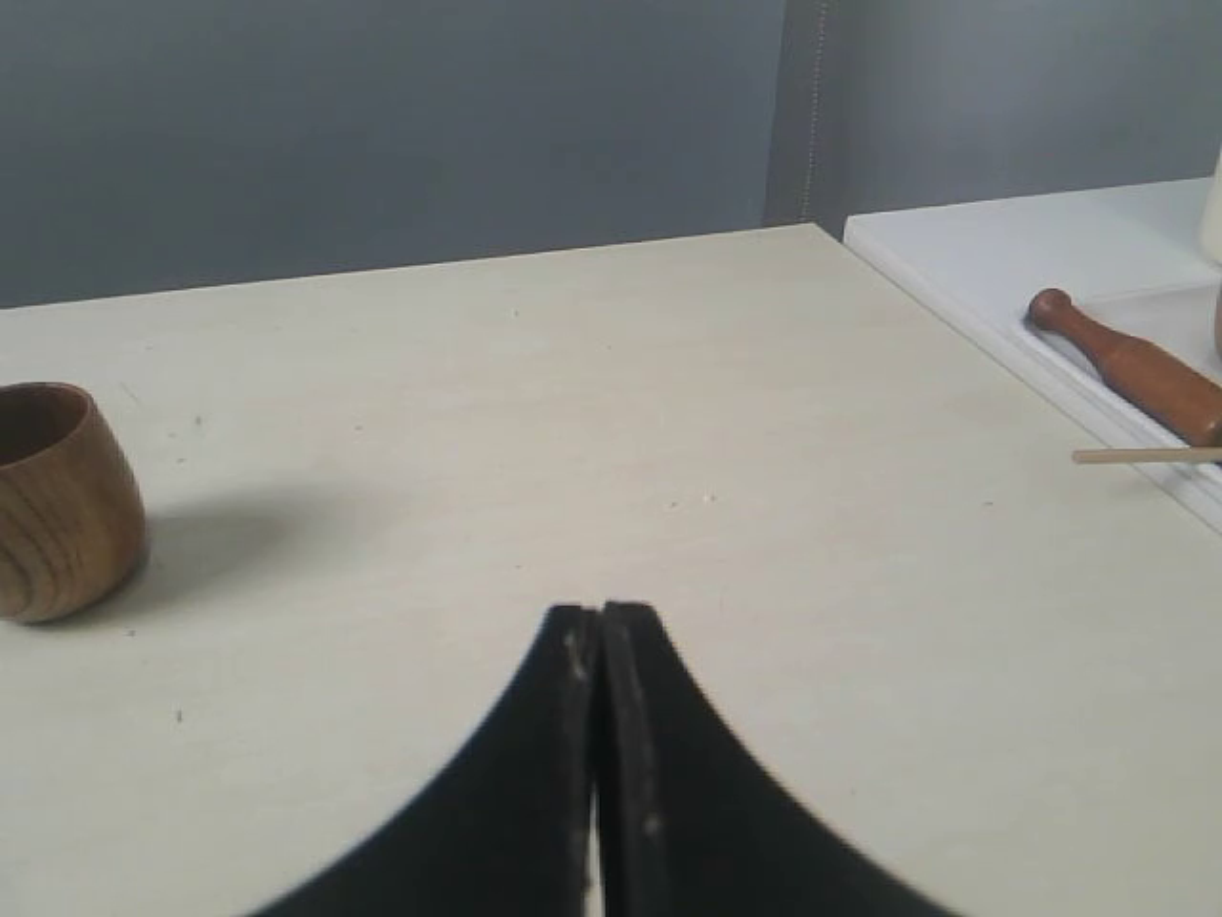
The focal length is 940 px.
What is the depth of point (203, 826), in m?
0.297
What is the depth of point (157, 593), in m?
0.386
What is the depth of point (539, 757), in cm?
8.1
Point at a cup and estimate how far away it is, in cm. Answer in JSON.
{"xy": [73, 530], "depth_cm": 35.0}
